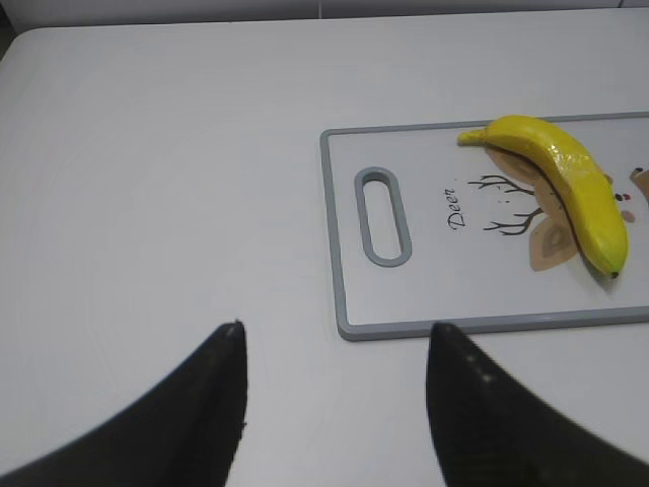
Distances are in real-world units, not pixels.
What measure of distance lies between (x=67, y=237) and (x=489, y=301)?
357 mm

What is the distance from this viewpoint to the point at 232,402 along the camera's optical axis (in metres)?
0.105

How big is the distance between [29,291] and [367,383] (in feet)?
0.909

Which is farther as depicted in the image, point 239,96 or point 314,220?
point 239,96

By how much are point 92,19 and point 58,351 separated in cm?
49.2

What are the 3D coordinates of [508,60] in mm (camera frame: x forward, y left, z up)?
(583, -211, 196)

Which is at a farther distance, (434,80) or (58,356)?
(434,80)

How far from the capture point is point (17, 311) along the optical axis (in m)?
0.390

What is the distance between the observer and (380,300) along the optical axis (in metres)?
0.385

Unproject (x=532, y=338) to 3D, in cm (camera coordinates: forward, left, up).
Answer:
(37.1, -15.2, -8.1)

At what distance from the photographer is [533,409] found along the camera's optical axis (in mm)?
81

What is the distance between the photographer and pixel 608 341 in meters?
0.369

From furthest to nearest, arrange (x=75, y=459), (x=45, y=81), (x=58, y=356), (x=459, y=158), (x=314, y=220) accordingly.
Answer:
(x=45, y=81) > (x=459, y=158) > (x=314, y=220) > (x=58, y=356) > (x=75, y=459)

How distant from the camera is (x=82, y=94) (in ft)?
1.845

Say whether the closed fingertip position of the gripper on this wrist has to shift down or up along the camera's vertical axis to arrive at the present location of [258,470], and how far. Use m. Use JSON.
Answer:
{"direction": "down", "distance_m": 0.120}

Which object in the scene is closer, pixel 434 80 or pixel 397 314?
pixel 397 314

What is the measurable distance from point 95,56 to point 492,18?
1.626 feet

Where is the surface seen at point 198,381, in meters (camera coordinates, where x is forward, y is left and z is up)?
(0.089, 0.023, -0.027)

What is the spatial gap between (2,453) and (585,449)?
0.374 meters

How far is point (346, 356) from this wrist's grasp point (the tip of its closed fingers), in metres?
0.250

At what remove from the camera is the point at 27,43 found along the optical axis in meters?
0.633

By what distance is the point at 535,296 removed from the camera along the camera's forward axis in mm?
385

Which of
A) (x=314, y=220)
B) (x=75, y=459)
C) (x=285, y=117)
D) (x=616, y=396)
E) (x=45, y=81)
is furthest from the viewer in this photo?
(x=45, y=81)

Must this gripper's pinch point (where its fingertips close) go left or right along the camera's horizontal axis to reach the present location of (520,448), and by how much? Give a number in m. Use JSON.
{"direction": "right", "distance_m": 0.025}

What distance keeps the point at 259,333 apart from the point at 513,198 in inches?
9.97

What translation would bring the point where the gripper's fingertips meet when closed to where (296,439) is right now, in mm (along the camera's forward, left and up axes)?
(207, 22, -106)

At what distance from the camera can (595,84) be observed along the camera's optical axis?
1.806 ft
